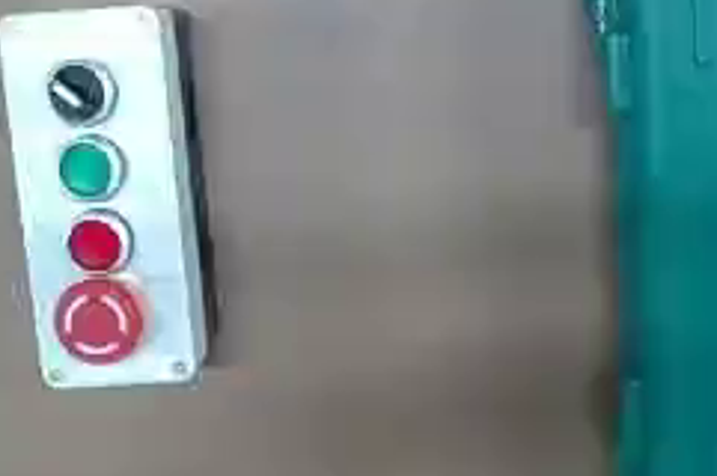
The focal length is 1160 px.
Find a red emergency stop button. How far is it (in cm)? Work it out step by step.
Position in the image: (99, 313)
Edges: (60, 340), (138, 302)
Size in pixels = √((138 - 60)² + (340 - 302)²) = 87 px
Actual size ≈ 3.8 cm
Distance from the camera = focal length × actual size / size in pixels = 1160 × 3.8 / 87 = 50.7 cm
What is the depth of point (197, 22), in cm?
56.1
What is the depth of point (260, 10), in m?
0.559
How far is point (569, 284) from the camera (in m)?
0.582
